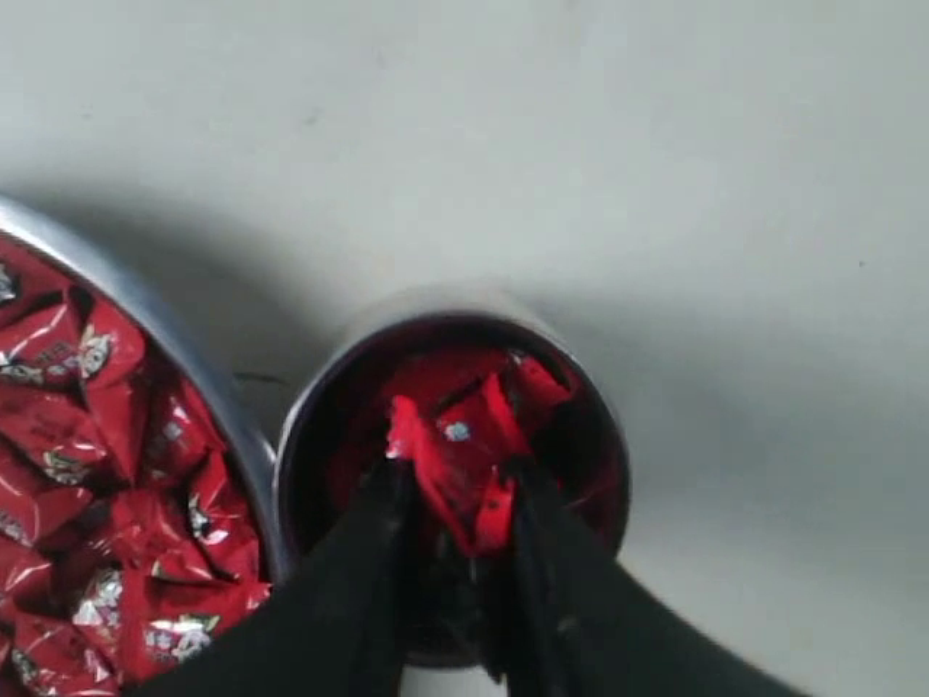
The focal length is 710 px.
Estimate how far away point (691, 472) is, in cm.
21.6
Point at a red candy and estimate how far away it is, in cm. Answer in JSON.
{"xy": [218, 508], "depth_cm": 18.7}
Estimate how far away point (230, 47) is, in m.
0.201
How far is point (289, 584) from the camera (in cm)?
7.9
